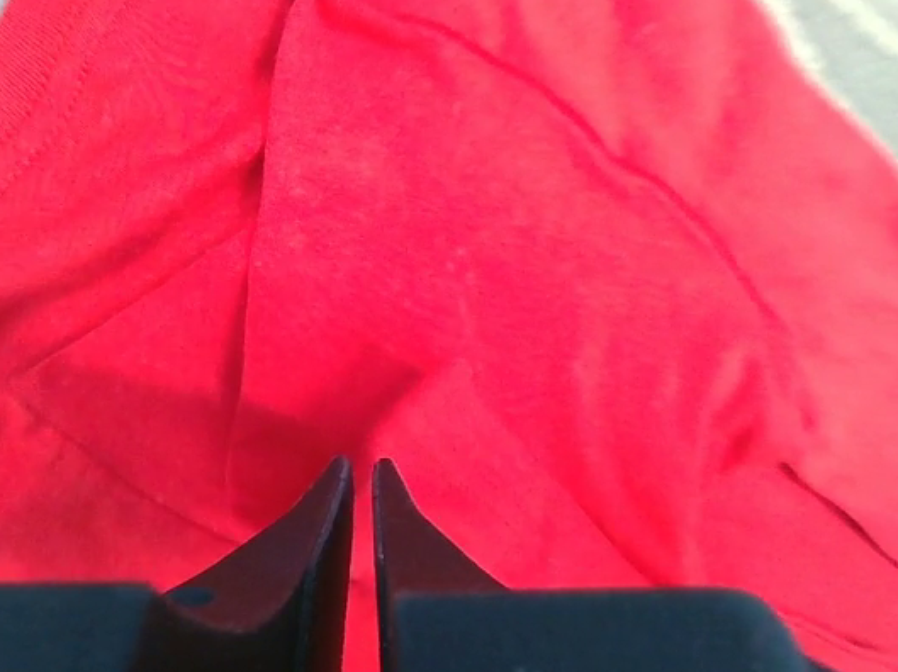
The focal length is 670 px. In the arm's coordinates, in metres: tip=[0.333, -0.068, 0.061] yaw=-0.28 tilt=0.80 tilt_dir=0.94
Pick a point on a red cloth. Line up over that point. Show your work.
Red cloth: pixel (525, 238)
Spot straight below the gripper: (327, 449)
Error right in the picture: about 0.060 m
Error up in the picture: about 0.056 m
Picture right, in the arm's axes = (cos(yaw), sin(yaw)) = (cos(-0.28), sin(-0.28)) = (0.961, -0.276)
Picture up, in the arm's axes = (-sin(yaw), cos(yaw)) = (0.276, 0.961)
Move = error right * picture right + error up * picture up = 0.060 * (0.961, -0.276) + 0.056 * (0.276, 0.961) = (0.073, 0.037) m
Goal = tip + move = (0.333, -0.068) + (0.073, 0.037) = (0.406, -0.031) m
Length of the move = sqrt(0.073^2 + 0.037^2) = 0.082 m
Lined up to begin with (within 0.02 m)? 0.082 >= 0.02, so no
